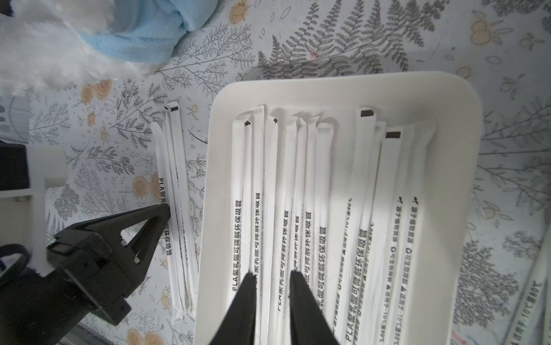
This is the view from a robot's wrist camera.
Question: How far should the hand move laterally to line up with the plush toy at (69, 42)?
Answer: left by 18.7cm

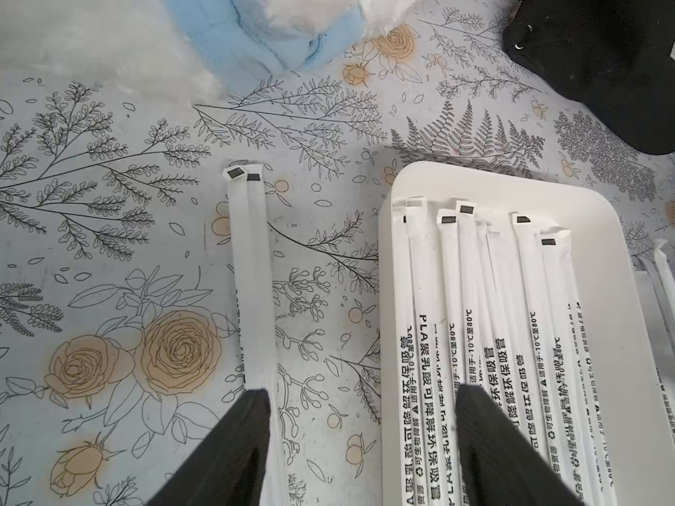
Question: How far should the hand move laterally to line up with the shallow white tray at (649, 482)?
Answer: right by 18.7cm

